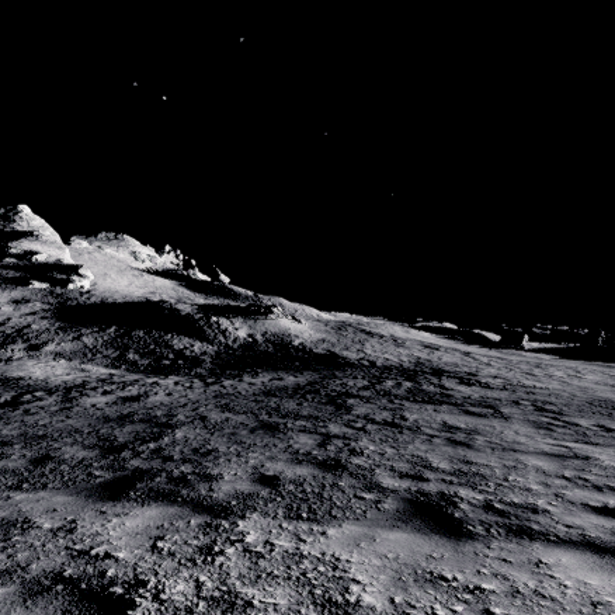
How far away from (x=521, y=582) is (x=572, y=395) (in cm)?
1678

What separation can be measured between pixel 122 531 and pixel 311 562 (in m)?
2.00

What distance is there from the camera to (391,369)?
25.6 m

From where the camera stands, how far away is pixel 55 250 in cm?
6941

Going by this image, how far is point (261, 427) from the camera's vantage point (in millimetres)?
10034

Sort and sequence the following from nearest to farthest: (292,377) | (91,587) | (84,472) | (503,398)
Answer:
1. (91,587)
2. (84,472)
3. (503,398)
4. (292,377)

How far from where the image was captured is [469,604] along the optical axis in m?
2.71

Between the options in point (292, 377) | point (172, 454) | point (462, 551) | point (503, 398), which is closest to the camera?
point (462, 551)

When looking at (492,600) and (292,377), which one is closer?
(492,600)

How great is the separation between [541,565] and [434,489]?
2163 mm

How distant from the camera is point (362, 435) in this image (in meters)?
9.03

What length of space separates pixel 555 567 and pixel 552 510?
1.60 meters

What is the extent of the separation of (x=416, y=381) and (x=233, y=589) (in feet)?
60.1

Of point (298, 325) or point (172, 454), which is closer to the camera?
point (172, 454)

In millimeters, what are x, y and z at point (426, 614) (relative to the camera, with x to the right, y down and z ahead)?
(733, 1892, 2612)

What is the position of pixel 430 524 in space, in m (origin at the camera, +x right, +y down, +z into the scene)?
(1.25, 2.21, 4.33)

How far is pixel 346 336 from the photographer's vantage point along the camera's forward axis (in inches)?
1752

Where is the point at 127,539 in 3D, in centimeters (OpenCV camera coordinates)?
(-161, 212, 416)

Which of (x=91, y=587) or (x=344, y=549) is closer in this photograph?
(x=91, y=587)

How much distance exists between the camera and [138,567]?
3496 mm

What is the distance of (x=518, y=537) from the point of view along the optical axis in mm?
3931

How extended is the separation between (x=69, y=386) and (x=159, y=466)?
40.9 feet

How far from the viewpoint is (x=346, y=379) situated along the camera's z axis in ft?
68.3
